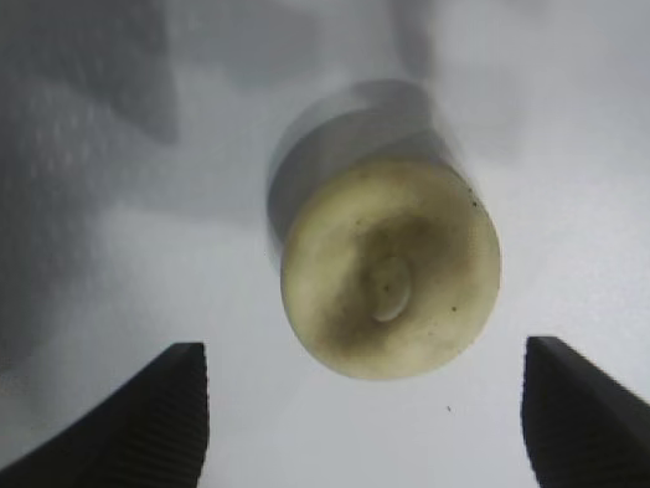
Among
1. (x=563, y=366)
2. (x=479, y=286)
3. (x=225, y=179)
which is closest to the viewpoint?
(x=563, y=366)

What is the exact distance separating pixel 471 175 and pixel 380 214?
44 mm

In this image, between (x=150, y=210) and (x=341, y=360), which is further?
(x=150, y=210)

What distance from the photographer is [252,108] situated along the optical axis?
178 millimetres

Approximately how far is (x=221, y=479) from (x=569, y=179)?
15.2cm

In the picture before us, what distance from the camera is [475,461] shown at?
21.1 cm

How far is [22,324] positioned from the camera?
213mm

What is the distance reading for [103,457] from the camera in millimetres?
82

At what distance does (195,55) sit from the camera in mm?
175

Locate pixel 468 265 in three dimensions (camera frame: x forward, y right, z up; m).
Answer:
(0.145, 0.033, -0.005)

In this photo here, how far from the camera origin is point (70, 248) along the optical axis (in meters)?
0.202

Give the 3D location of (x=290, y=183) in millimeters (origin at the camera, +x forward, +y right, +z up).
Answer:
(184, -10, 18)

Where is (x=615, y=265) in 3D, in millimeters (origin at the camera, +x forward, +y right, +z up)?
(180, 83, -6)

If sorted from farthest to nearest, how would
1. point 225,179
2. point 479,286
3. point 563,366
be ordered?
1. point 225,179
2. point 479,286
3. point 563,366

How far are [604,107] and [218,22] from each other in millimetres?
105

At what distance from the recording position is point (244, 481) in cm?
22.5

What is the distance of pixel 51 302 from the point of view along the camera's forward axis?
0.209 metres

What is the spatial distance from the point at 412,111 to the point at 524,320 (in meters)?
0.072

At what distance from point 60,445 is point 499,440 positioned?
0.155 metres

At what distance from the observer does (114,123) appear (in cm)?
18.5

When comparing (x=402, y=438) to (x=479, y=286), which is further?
(x=402, y=438)

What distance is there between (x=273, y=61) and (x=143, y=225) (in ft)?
0.209

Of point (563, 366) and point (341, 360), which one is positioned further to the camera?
point (341, 360)
